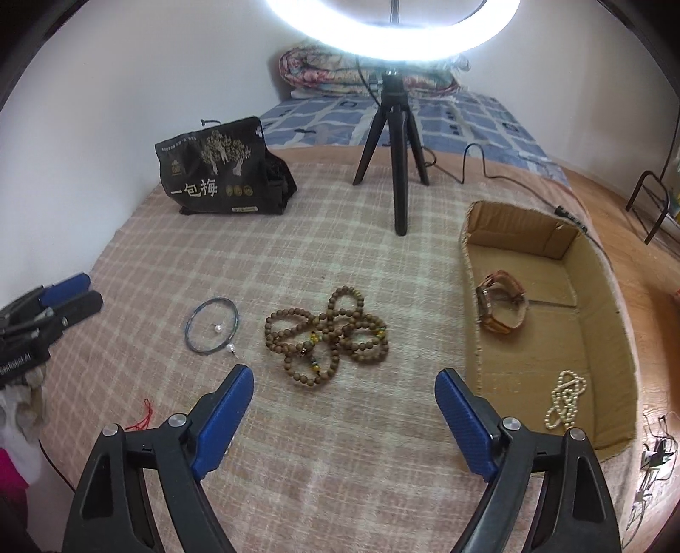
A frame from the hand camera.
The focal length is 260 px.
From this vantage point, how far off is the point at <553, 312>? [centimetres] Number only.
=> 22.0
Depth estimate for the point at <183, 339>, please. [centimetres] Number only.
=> 25.9
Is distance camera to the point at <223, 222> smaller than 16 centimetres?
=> no
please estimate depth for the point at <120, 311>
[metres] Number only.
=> 0.294
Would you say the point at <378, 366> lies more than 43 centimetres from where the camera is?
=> no
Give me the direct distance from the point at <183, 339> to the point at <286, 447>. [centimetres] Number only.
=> 16.9
